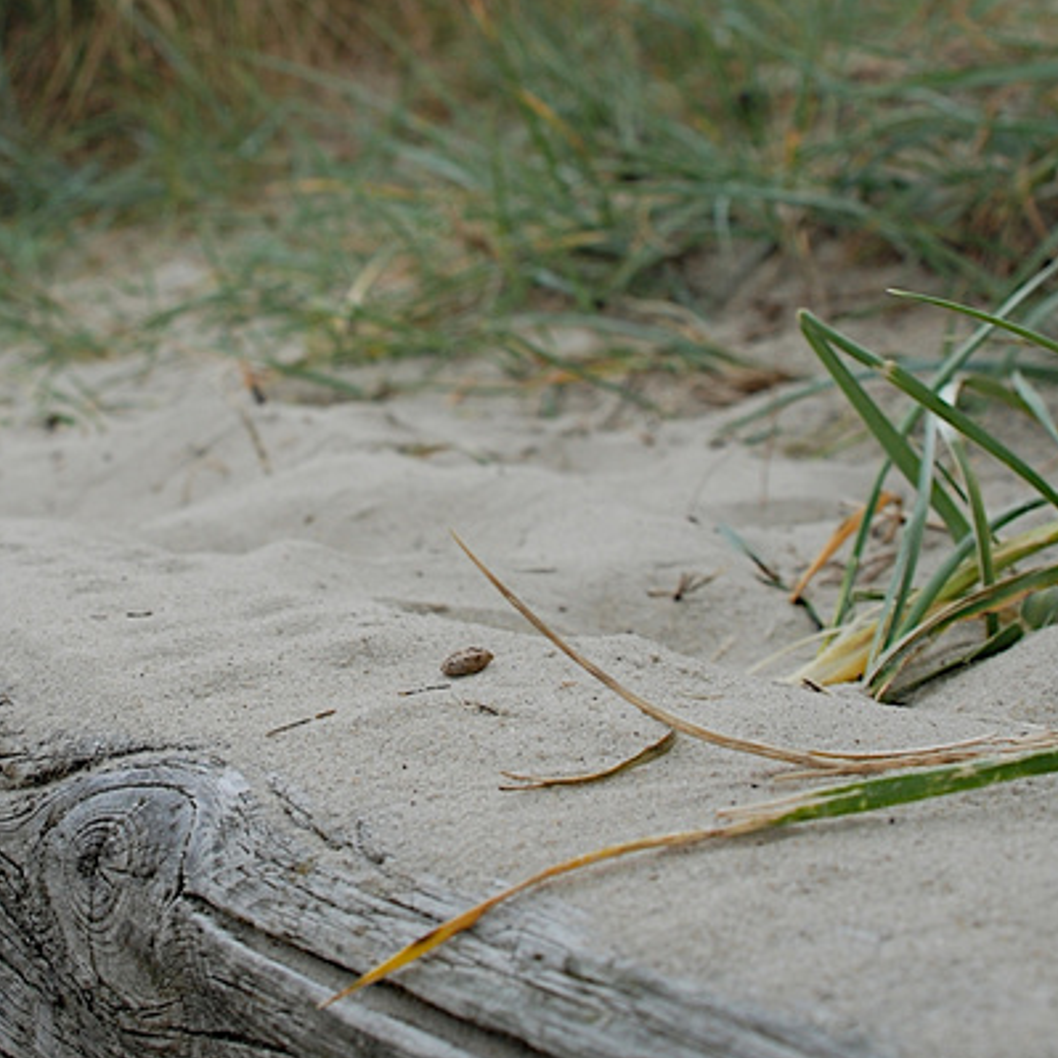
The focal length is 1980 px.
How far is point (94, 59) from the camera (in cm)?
194.2
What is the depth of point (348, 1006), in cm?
41.4
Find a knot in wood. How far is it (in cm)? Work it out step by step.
Pixel: (115, 879)
Edges: (96, 998), (133, 762)
Apparent span = √((133 - 96)² + (998 - 762)²) = 239 px
Physical span ≈ 5.9 cm
Distance from the camera = focal length × physical span / apparent span = 1980 × 5.9 / 239 = 48.9 cm
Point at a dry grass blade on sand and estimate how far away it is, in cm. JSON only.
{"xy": [839, 794], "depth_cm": 45.2}
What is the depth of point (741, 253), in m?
1.31
